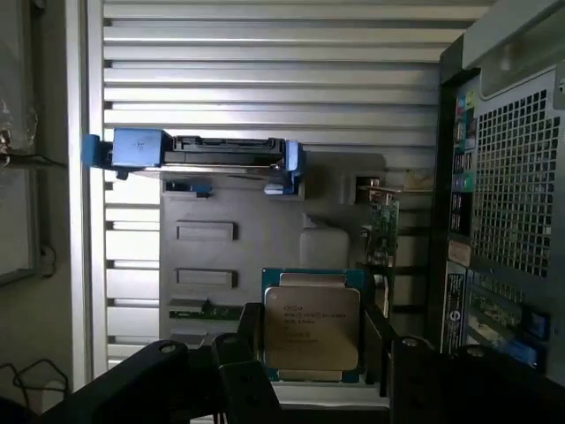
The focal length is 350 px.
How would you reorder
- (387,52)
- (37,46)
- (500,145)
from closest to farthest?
1. (500,145)
2. (387,52)
3. (37,46)

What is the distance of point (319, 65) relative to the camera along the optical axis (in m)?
0.33

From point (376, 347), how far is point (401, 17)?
12.82 inches

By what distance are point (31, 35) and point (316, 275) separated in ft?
4.72

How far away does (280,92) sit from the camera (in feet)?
1.10

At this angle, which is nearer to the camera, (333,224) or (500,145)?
(500,145)

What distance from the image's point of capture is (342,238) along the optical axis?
19.9cm

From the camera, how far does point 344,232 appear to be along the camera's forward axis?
0.658ft

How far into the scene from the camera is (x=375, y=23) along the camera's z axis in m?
0.33

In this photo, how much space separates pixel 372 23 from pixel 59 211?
122.1 centimetres

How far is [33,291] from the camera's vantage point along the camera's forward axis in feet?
3.99

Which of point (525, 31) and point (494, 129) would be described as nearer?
point (525, 31)

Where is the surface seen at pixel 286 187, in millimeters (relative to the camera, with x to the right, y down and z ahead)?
(4, -25, 312)

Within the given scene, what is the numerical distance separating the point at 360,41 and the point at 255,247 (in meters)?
0.22

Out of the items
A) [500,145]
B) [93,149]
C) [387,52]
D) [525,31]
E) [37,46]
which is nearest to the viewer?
[93,149]

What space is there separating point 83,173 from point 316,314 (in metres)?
0.31

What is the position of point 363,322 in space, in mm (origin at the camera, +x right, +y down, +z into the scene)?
(32, 42, 136)

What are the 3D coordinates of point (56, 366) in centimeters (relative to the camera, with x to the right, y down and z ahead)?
(-81.1, 53.9, 123.5)

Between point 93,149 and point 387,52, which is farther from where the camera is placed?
point 387,52

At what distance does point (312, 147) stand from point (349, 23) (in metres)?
0.12

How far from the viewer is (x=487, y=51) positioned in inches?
9.58

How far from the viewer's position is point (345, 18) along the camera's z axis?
1.079 ft

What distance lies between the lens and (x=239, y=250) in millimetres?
339
